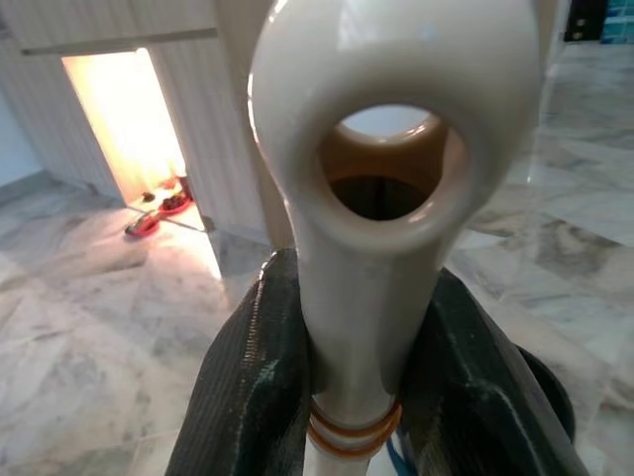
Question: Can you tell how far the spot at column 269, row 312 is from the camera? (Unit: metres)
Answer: 0.068 m

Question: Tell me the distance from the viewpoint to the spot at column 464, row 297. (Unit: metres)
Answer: 0.070 m

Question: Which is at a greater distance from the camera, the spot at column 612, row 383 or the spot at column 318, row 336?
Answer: the spot at column 612, row 383

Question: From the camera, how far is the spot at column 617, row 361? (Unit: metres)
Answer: 0.944 m

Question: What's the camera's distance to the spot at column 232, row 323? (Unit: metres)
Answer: 0.068 m

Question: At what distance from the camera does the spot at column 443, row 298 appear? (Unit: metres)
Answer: 0.069 m

